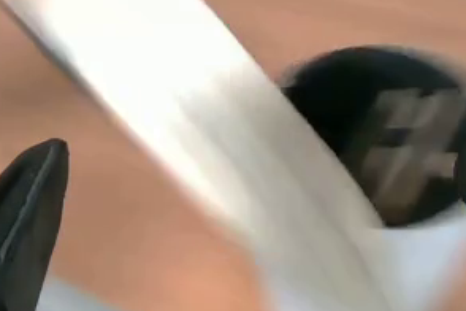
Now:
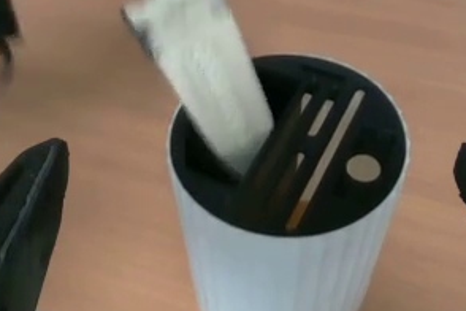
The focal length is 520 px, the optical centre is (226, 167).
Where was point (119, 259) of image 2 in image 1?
[180, 251]
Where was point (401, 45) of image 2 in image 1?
out of view
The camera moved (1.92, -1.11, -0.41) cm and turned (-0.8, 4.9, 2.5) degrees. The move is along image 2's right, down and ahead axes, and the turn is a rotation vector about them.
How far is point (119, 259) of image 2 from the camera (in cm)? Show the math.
Same point in image 1: (180, 251)
Lens distortion: small
Without the rotation = (180, 251) rotated by (0.8, -4.9, -2.5) degrees = (138, 247)
Disparity in x = 138 - 119 = 19 px
Pixels from centre = 138 - 226 = -88 px
Depth = (focal length · move right - pixels from centre · move ahead) / disparity = (520 · 1.92 - (-88) · (-0.41)) / 19 = (998.4 - 36.08) / 19 = 962.32 / 19 = 50.6 cm
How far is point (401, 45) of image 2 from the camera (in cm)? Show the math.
Same point in image 1: out of view, so can't triangulate
Depth ≈ 65.4 cm
